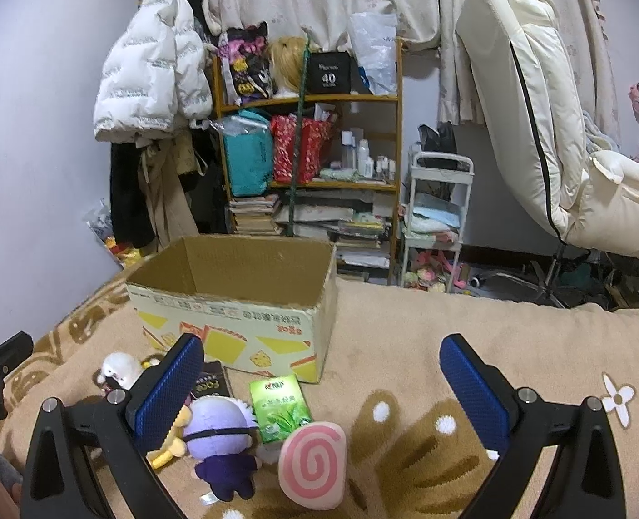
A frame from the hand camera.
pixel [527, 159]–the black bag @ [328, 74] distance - 68.8cm.
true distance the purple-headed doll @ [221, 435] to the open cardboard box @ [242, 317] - 11.7cm.
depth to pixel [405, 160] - 103.9cm.
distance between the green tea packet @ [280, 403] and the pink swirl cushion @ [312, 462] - 8.0cm.
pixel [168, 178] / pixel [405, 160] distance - 96.7cm.
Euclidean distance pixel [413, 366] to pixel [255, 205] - 91.2cm.
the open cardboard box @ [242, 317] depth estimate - 26.2cm.
